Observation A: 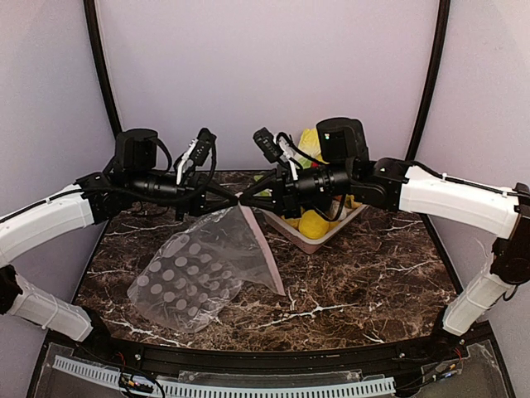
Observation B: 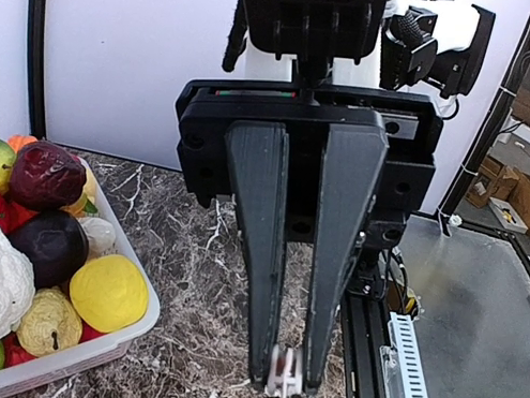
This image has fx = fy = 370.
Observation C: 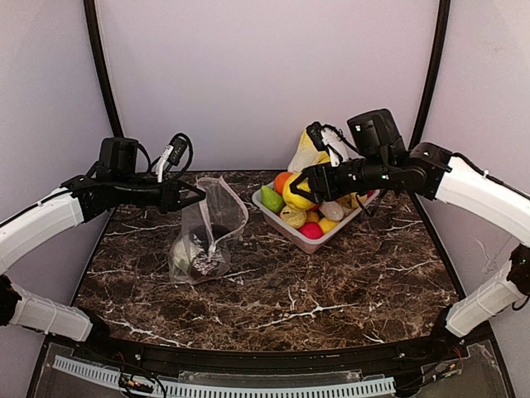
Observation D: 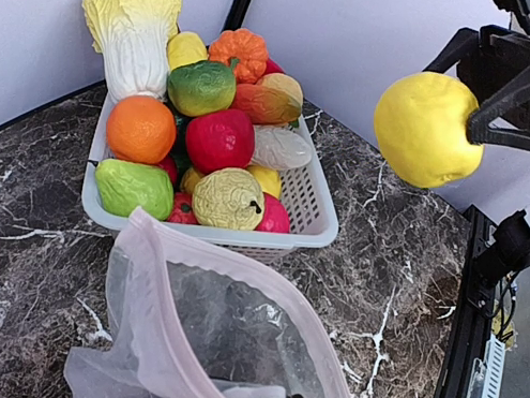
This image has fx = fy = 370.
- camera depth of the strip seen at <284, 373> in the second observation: 9.0 centimeters.
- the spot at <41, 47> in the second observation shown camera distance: 68.1 centimeters.
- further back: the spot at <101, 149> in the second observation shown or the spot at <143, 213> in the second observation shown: The spot at <101, 149> in the second observation shown.
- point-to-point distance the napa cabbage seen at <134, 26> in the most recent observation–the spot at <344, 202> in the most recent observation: 41.2 centimeters.
